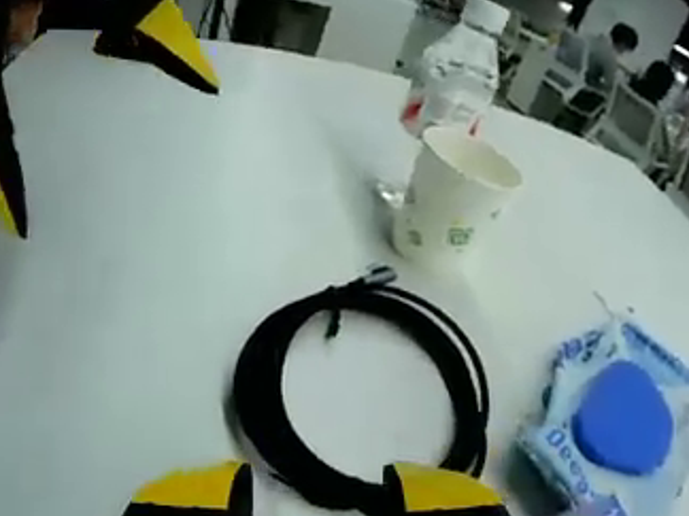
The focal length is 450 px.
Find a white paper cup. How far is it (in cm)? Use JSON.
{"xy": [464, 179], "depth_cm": 25.5}
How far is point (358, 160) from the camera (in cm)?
40.7
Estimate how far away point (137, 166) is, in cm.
31.0
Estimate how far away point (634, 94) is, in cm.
242.3
